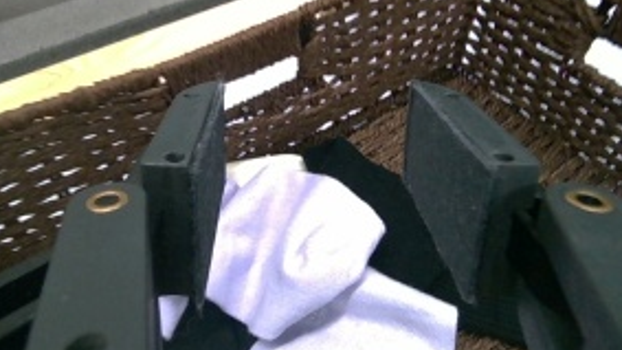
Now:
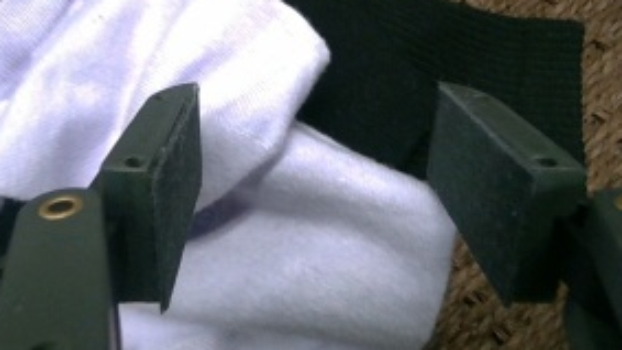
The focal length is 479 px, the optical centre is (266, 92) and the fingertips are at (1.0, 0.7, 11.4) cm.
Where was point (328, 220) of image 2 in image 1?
[387, 319]
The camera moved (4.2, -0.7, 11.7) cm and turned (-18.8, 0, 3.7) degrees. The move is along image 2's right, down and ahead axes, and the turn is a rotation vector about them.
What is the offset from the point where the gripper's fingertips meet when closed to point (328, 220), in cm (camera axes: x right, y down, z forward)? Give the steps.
Match in image 1: (387, 319)
Lens distortion: small
With the camera's turn undone = (387, 319) rotated by (18.8, 0, -3.7) degrees = (385, 140)
Disparity in y = 140 − 220 = -80 px
Pixels from centre = 140 − 92 = 48 px
Depth = (focal length × move down − pixels from centre × move ahead) ÷ disparity = (479 × (-0.7) − 48 × 11.7) ÷ (-80) = (-335.3 − 561.6) ÷ (-80) = -896.9 ÷ (-80) = 11.2 cm
Right of the camera = (x − centre x) × depth ÷ focal length = (328 − 266) × 11.2 ÷ 479 = 1.4 cm
Down from the camera = (y − centre y) × depth ÷ focal length = (220 − 92) × 11.2 ÷ 479 = 3.0 cm
From the fingertips = (right, down, depth) − fingertips = (1.4, 3.0, 11.2) − (1.0, 0.7, 11.4) = (0.4, 2.3, -0.2) cm
If I closed now, would that point be between the fingertips? no
